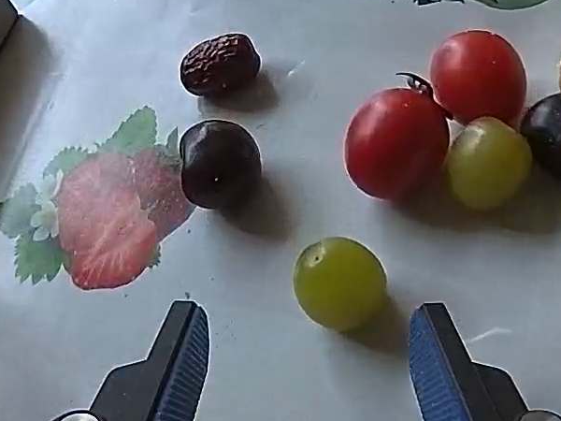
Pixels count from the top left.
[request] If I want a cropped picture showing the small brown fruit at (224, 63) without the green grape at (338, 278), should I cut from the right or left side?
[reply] right
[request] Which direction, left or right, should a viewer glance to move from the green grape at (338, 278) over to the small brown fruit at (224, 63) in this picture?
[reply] left
